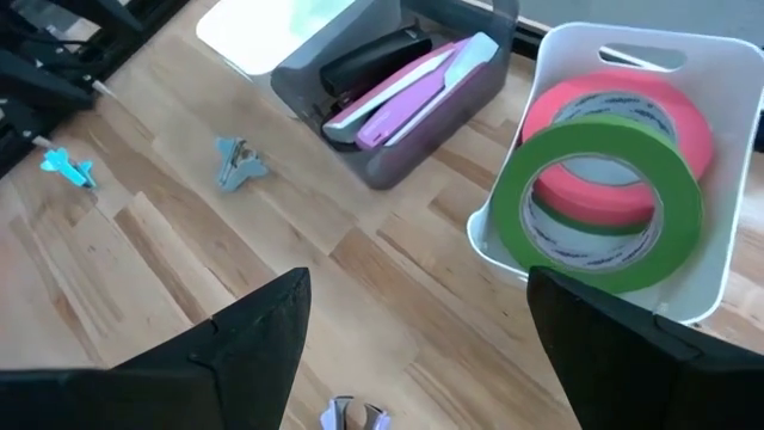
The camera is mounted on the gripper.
Operator: For alignment with the pink stapler at (412, 103), how much vertical motion in the tool frame does the gripper need? Measure in millimeters.
Robot: up: 27
Operator: In the wrist-mounted camera's picture, how far above or below the tool's aim does the white bin at (720, 75) appear? Measure in millimeters.
Robot: up: 53
Operator: How far does the hand need to go straight ahead to be even with the tape at (624, 263)? Measure in millimeters.
Robot: 129
Operator: Let me know the depth of the white bin at (720, 75). Measure in millimeters.
Robot: 262
Operator: how far left or right do the fingers have to go to be in line with the tape at (624, 263)
Measure in millimeters.
Robot: right: 143
